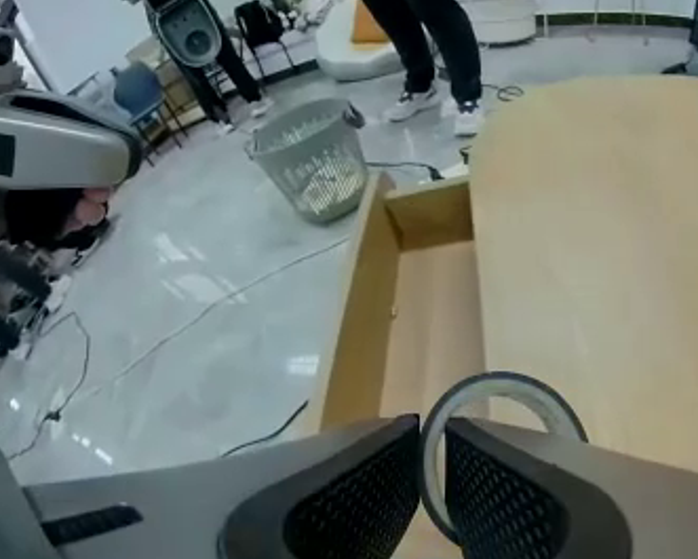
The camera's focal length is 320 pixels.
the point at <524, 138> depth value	0.26 meters
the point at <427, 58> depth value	1.23 meters
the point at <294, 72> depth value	2.57 meters
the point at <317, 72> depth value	2.41 meters
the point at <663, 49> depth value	1.03 meters
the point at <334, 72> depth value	1.95 meters
